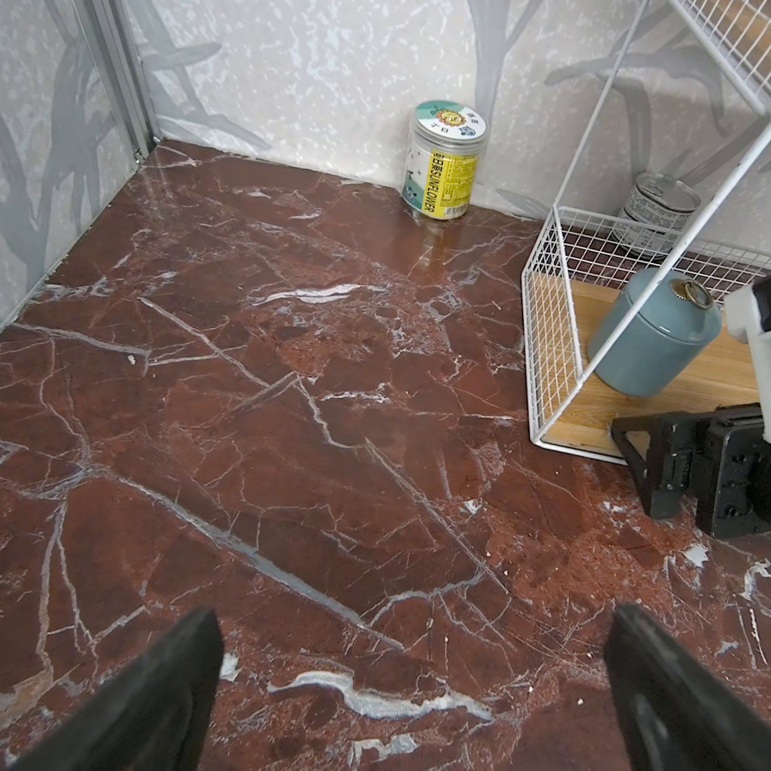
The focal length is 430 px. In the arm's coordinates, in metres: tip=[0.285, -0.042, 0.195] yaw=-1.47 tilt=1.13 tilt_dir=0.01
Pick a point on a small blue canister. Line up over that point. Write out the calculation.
Small blue canister: pixel (674, 327)
Spot straight below the gripper: (352, 693)
Error right in the image ≈ 0.208 m
Error up in the image ≈ 0.200 m
Image right, in the arm's axes = (cos(yaw), sin(yaw)) = (cos(-1.47), sin(-1.47)) = (0.101, -0.995)
Image up, in the arm's axes = (-sin(yaw), cos(yaw)) = (0.995, 0.101)
Move = error right × image right + error up × image up = 0.208 × (0.101, -0.995) + 0.200 × (0.995, 0.101) = (0.220, -0.187) m
Target = tip + move = (0.285, -0.042) + (0.220, -0.187) = (0.505, -0.229) m
Length of the move = √(0.220² + (-0.187)²) = 0.289 m
Already lined up (within 0.02 m)? 0.289 ≥ 0.02, so no
